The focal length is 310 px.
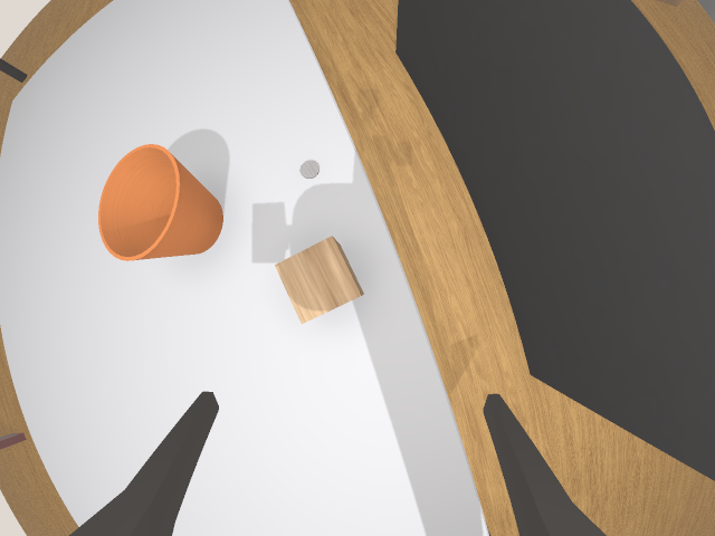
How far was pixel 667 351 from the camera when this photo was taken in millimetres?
273

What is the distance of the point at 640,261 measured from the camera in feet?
1.010

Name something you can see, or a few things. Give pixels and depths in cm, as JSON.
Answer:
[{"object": "coin", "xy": [310, 169], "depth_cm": 27.2}, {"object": "cup", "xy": [150, 206], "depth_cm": 24.4}, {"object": "block", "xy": [318, 279], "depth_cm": 21.9}]

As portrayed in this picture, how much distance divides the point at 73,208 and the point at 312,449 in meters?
0.437

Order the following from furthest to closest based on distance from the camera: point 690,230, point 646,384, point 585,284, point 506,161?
point 506,161
point 585,284
point 646,384
point 690,230

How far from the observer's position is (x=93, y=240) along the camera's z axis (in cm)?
29.0

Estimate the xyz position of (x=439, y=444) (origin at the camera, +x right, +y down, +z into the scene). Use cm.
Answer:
(7.7, 16.6, 25.1)

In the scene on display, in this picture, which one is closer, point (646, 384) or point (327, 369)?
point (327, 369)

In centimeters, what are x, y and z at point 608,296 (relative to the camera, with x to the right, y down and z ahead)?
(42.4, 4.8, 40.3)

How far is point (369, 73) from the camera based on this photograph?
3.090 feet

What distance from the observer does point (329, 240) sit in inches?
8.67

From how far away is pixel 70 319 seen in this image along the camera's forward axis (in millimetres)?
288

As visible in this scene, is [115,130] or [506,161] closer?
[115,130]

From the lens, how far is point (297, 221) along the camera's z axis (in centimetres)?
27.2

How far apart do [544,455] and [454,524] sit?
0.895m

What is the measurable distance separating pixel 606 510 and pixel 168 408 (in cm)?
171.5

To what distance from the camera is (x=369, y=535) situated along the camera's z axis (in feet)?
0.814

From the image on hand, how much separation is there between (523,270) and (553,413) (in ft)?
1.843
